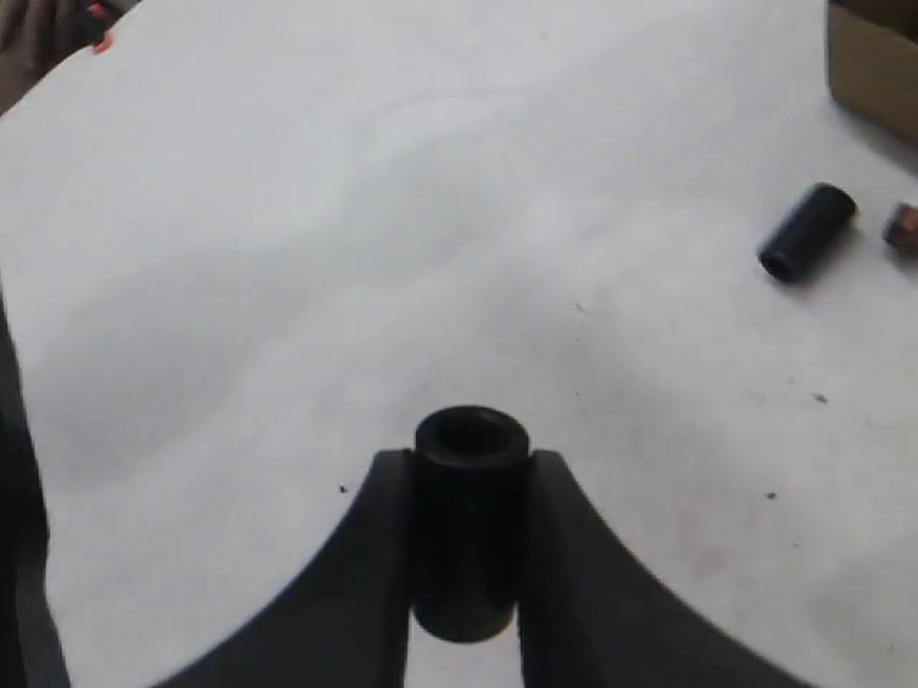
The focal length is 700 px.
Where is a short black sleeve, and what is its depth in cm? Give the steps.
Location: (466, 575)
Opposite edges: (468, 643), (474, 406)
Size in the image = √((474 - 468)² + (643 - 406)²) = 237 px
Physical size ≈ 3.9 cm
Distance = focal length · physical size / size in the image = 700 · 3.9 / 237 = 11.5 cm
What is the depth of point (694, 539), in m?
0.226
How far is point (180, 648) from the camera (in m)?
0.279
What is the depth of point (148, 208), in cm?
44.6
